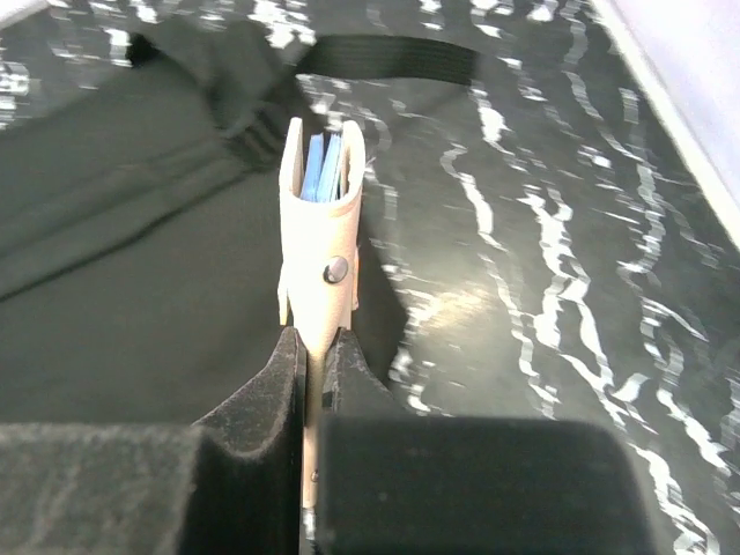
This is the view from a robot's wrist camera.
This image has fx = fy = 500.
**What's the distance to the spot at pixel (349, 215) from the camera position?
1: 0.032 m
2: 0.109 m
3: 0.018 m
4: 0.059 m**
2

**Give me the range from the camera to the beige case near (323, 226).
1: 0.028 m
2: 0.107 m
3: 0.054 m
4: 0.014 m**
2

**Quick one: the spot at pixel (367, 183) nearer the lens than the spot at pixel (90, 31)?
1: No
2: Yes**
2

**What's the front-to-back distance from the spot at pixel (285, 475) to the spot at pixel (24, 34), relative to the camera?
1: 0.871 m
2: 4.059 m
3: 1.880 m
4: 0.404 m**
4

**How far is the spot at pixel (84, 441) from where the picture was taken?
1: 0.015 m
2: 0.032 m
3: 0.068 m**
2

